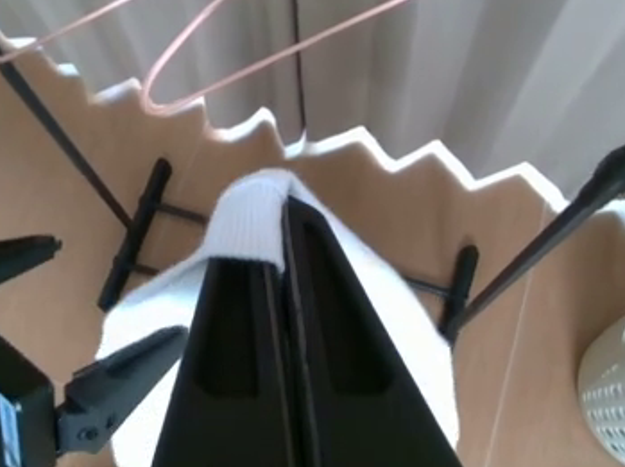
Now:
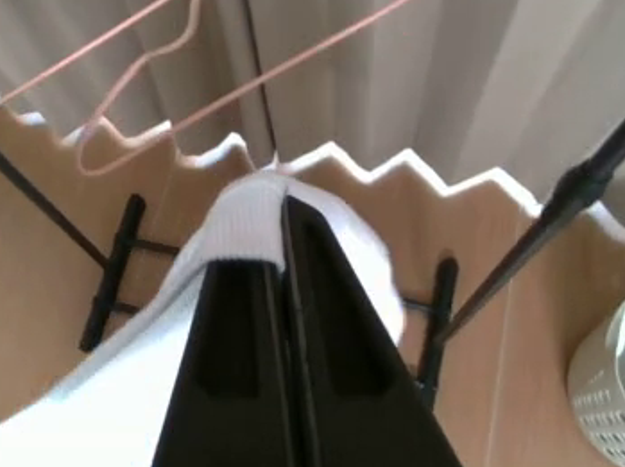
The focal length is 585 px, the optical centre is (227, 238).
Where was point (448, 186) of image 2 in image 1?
[474, 180]
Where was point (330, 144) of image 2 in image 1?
[359, 128]
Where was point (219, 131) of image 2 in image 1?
[250, 106]
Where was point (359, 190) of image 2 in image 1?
[383, 178]
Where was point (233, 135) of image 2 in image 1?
[263, 110]
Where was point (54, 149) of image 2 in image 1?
[86, 104]
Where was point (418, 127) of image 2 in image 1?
[448, 120]
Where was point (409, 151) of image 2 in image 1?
[437, 142]
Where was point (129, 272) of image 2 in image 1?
[151, 235]
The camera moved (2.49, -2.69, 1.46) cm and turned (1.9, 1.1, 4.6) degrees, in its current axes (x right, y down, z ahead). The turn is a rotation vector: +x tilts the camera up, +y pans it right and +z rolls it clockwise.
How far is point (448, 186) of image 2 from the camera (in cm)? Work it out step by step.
Same point in image 1: (474, 180)
Lens distortion: small
With the camera's turn undone = (474, 180) rotated by (-1.9, -1.1, -4.6) degrees = (456, 181)
Disparity in x = 456 - 448 = 8 px, too small to triangulate
Depth: about 131.3 cm
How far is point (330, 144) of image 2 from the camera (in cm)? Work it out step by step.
Same point in image 1: (359, 128)
Lens distortion: small
With the camera's turn undone = (359, 128) rotated by (-1.9, -1.1, -4.6) degrees = (338, 139)
Disparity in x = 338 - 330 = 8 px, too small to triangulate
Depth: about 135.4 cm
